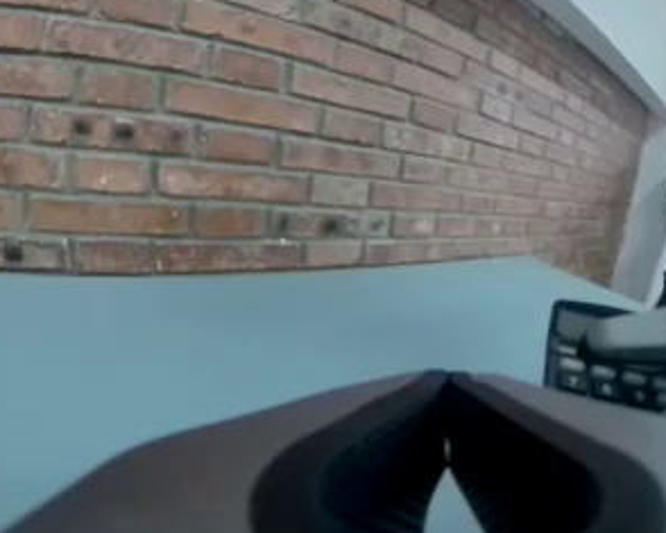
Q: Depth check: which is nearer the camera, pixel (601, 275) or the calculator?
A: calculator
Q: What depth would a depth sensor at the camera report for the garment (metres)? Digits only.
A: Not found
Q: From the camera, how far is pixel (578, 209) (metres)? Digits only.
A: 0.974
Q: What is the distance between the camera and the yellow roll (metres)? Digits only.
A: Not found
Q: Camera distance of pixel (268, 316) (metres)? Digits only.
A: 0.492
